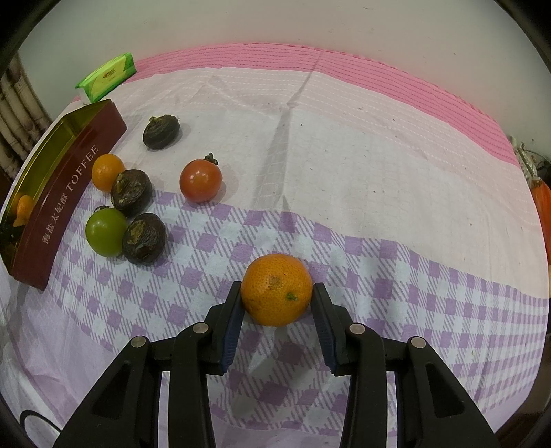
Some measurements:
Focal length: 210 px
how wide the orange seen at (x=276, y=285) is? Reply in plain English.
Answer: A grasp on the orange seen at (x=276, y=285) requires a jaw opening of about 36 millimeters.
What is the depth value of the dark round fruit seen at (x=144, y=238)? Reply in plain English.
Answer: The depth at the dark round fruit seen at (x=144, y=238) is 118 millimeters.
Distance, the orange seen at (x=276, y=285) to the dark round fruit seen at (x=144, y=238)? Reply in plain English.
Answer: The segment joining the orange seen at (x=276, y=285) and the dark round fruit seen at (x=144, y=238) has a length of 90 millimeters.
